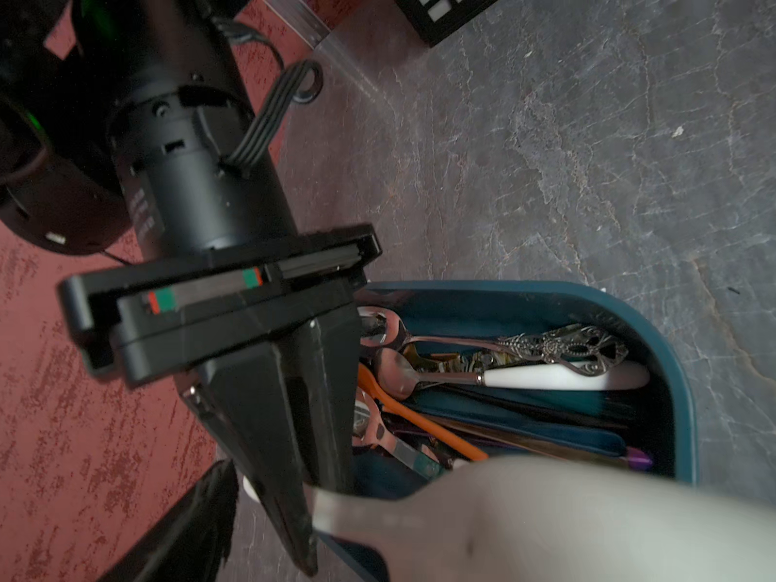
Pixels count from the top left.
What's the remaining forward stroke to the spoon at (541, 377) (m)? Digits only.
0.082
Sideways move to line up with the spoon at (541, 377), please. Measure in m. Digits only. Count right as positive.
0.102
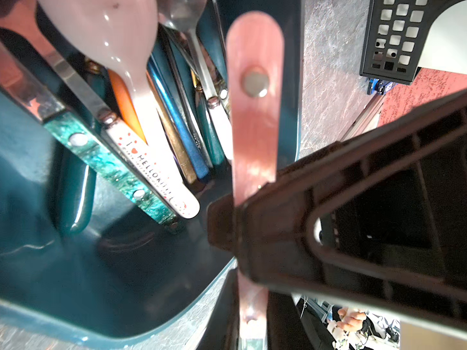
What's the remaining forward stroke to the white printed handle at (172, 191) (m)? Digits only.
0.054
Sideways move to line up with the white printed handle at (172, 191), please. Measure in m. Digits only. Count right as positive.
-0.054
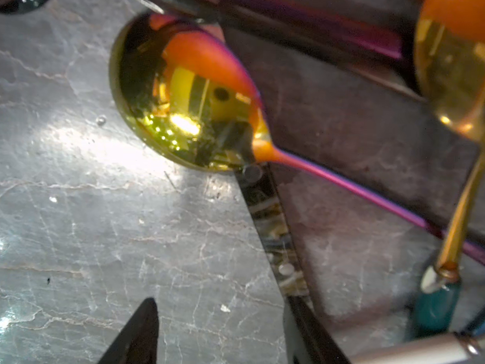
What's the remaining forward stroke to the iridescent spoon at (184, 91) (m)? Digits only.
0.015
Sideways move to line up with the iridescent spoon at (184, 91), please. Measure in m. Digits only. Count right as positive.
-0.011
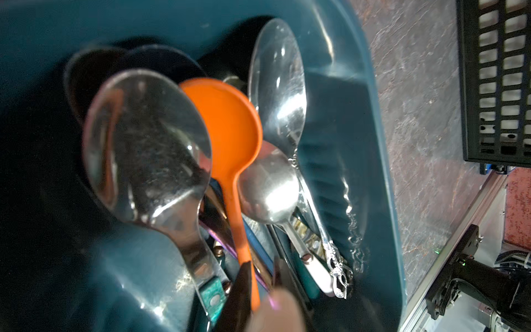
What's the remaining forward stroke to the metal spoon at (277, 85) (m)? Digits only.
0.035
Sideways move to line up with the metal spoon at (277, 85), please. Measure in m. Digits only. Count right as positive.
0.007
